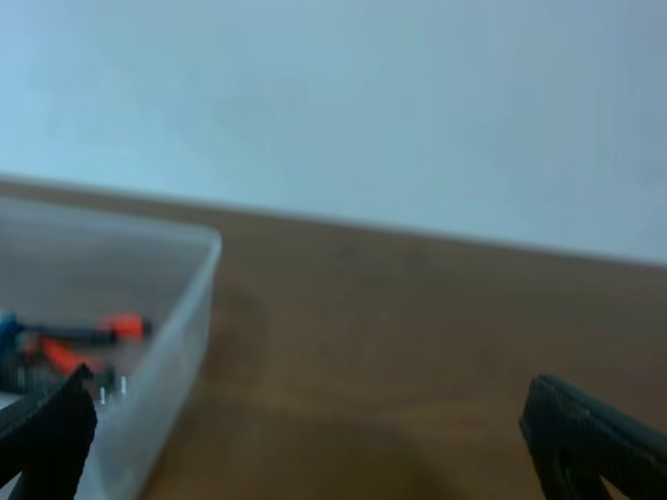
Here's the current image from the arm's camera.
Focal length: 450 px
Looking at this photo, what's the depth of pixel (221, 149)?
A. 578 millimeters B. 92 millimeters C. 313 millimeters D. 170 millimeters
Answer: A
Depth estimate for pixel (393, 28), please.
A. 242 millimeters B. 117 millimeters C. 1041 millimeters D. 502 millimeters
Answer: D
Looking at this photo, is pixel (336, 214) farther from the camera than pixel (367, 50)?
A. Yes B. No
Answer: A
